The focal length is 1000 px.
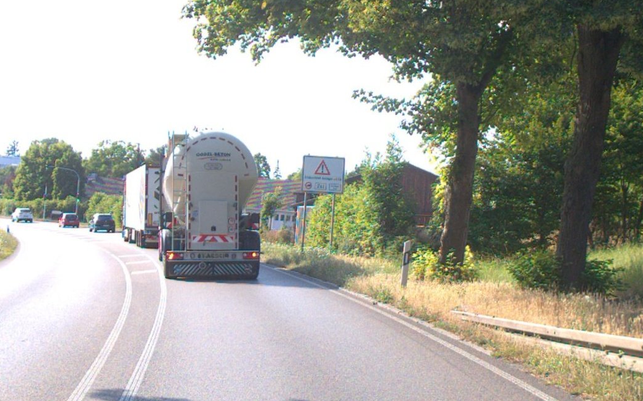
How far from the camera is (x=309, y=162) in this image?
116 feet

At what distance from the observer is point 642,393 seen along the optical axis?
8257mm

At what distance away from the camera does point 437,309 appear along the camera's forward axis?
53.4 ft

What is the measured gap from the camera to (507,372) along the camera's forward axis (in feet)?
34.5

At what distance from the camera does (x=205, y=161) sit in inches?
1021

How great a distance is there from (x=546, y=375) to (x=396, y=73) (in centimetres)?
1487

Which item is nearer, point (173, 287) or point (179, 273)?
point (173, 287)

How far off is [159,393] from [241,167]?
17488mm

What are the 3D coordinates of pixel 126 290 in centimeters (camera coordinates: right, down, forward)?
(-430, 189, 2187)

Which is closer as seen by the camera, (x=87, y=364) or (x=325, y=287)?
(x=87, y=364)

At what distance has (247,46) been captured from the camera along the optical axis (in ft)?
73.9

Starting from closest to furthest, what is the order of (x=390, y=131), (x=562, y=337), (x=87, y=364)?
(x=87, y=364)
(x=562, y=337)
(x=390, y=131)

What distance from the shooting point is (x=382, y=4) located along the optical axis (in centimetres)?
1516

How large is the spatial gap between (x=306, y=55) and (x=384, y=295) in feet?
21.3

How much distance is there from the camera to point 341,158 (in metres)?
35.4

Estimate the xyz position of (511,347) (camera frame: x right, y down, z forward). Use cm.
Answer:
(228, 168, 1206)

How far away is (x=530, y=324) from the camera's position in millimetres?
12542

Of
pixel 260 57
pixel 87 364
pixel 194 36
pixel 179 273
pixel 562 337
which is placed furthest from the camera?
pixel 179 273

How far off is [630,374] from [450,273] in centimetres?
1190

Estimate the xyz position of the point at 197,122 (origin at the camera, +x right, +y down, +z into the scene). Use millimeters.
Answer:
(-3246, -1946, 26053)

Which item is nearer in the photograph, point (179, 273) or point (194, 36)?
point (194, 36)

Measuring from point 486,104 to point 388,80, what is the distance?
378cm

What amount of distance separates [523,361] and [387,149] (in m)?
24.0
